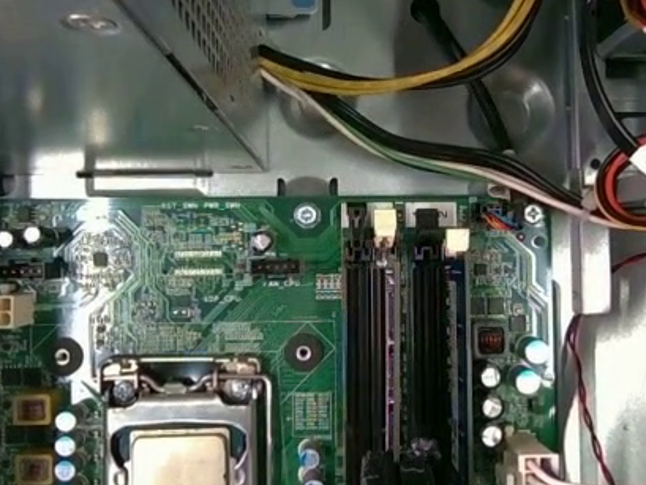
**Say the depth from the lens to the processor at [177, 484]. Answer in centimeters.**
19.3

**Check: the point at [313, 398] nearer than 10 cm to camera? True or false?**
false

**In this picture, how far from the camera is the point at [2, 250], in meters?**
0.200

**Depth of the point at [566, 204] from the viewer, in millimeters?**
189

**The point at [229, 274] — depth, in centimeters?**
20.0

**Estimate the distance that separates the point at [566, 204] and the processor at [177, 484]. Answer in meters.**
0.146

